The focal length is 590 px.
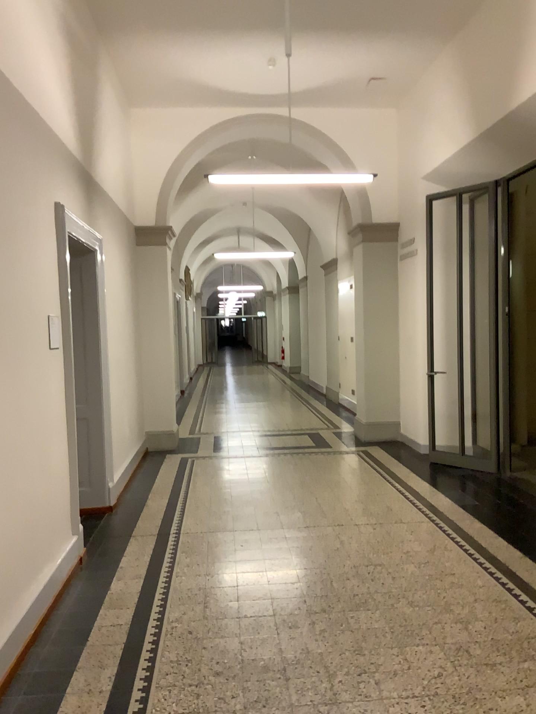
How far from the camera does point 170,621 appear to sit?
10.6 feet

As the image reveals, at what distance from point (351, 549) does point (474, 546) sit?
2.85 ft

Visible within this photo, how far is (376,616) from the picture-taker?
3254 mm

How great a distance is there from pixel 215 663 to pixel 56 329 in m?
2.09

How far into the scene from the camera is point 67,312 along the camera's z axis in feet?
12.8

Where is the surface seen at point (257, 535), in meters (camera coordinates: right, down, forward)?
(-0.08, 1.42, 4.50)

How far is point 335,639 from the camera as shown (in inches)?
120

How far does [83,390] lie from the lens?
4.66m

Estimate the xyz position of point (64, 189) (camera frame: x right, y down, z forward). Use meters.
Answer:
(-1.41, -1.11, 4.12)

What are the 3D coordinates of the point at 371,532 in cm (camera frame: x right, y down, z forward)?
(79, 140, 449)

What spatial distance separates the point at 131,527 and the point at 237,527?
86 cm

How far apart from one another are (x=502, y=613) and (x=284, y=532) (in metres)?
1.74

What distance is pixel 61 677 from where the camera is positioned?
2748 mm

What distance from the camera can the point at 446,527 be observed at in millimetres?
4555

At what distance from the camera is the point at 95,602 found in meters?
3.46

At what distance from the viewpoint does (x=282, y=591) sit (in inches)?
141
